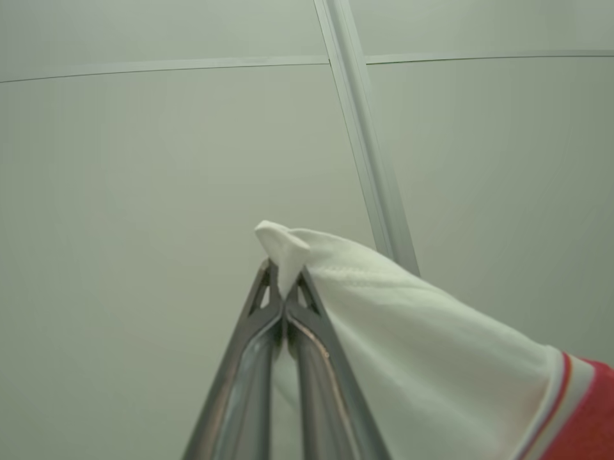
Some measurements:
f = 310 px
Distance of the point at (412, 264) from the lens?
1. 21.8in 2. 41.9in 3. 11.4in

1

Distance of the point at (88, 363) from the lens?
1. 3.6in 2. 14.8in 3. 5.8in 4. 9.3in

2

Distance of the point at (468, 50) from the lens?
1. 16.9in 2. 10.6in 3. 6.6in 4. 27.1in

4

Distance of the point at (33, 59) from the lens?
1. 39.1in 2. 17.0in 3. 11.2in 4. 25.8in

2

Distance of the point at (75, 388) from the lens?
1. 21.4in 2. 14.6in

2

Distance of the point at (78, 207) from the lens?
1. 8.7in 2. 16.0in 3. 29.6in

2

